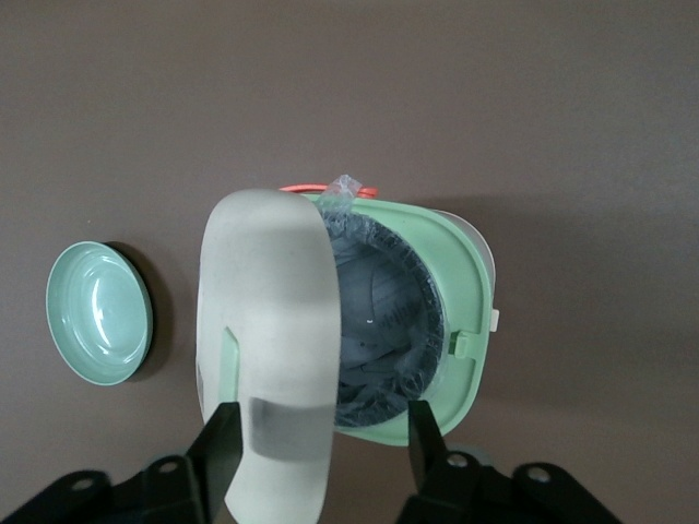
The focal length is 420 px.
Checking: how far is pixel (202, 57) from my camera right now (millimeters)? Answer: 497
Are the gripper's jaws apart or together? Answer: The gripper is open, with its two black fingers apart.
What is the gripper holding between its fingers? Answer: Nothing that can be seen
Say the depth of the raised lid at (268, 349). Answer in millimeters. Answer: 144
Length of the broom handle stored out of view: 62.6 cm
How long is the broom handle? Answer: 62.6 cm
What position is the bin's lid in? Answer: Raised open
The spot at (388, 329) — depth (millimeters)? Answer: 244
